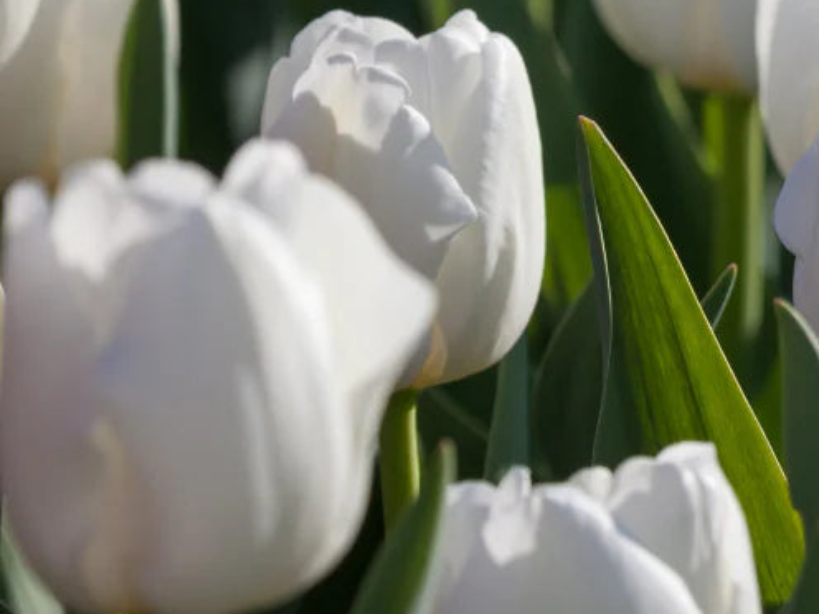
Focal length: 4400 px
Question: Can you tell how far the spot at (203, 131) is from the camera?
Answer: ~98.8 cm

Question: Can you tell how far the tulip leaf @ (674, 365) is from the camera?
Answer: ~70.2 cm

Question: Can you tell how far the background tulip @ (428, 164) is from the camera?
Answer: ~67.0 cm

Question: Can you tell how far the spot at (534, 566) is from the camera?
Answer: ~62.1 cm

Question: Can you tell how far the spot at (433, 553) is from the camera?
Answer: ~61.0 cm

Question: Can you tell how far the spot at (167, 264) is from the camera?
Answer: ~59.4 cm

